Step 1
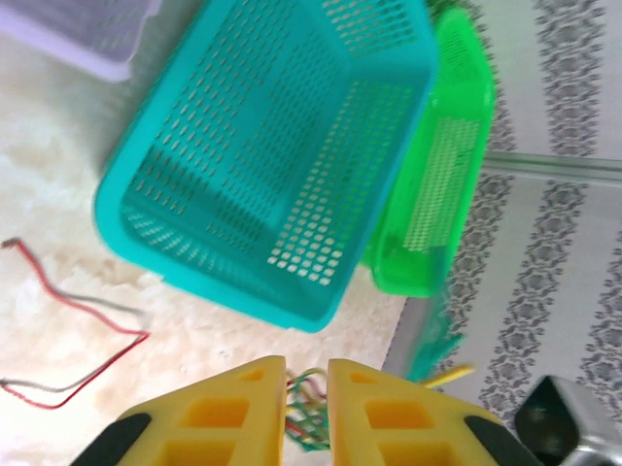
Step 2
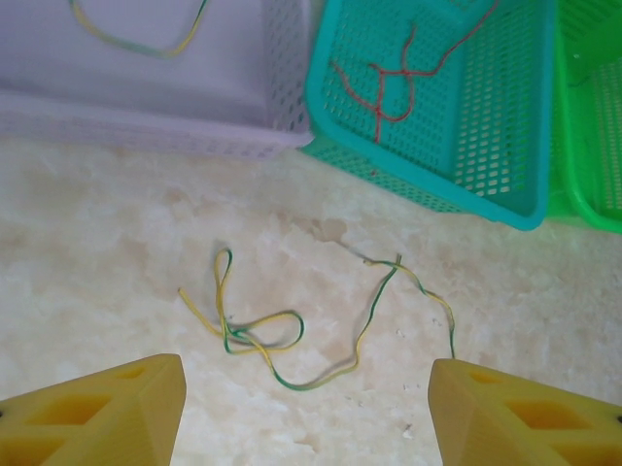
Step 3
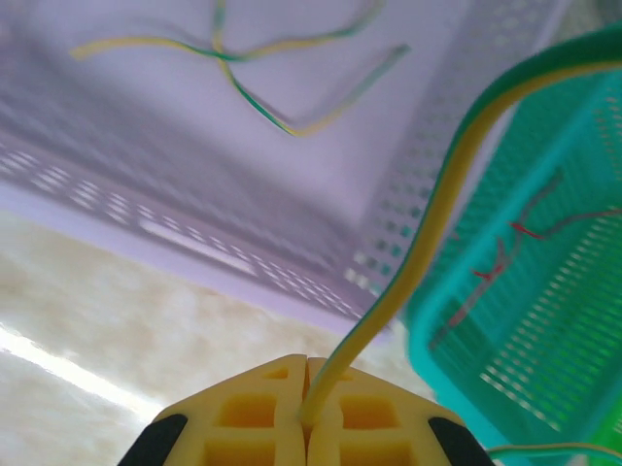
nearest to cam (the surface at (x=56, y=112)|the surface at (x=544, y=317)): the surface at (x=56, y=112)
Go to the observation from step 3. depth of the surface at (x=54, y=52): 195 mm
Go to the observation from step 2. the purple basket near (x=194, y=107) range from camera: 332 mm
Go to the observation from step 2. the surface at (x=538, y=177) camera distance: 367 mm
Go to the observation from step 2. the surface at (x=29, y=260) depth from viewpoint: 265 mm
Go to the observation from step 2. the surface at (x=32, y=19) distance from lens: 288 mm
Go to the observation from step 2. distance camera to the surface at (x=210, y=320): 312 mm
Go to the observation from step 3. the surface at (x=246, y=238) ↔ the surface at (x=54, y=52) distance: 148 mm
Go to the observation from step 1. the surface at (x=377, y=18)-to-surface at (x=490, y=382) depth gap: 318 mm
